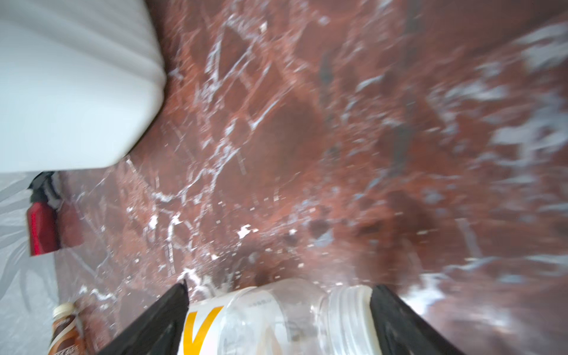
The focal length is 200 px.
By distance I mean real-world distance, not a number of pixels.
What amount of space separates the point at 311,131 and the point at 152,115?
18.9cm

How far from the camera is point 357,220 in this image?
0.436 feet

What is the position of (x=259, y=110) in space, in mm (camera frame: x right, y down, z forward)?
(-14, -54, 170)

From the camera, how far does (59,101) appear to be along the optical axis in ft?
0.53

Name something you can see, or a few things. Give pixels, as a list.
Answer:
- white-labelled clear bottle (277, 319)

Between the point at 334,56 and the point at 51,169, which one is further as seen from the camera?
the point at 51,169

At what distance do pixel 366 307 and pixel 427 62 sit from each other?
0.13 meters

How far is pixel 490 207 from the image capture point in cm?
10.0

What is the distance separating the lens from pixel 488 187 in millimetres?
100

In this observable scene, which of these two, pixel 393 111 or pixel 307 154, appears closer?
pixel 393 111

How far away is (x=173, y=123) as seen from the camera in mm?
233

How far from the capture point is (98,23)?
170 mm

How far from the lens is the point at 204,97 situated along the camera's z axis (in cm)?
20.4

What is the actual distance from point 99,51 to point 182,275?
0.22 metres

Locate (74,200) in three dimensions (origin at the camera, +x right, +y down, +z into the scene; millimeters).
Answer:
(-437, 43, 433)

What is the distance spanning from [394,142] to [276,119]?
0.283 ft

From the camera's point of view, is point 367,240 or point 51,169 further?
point 51,169

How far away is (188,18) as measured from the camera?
0.21 meters
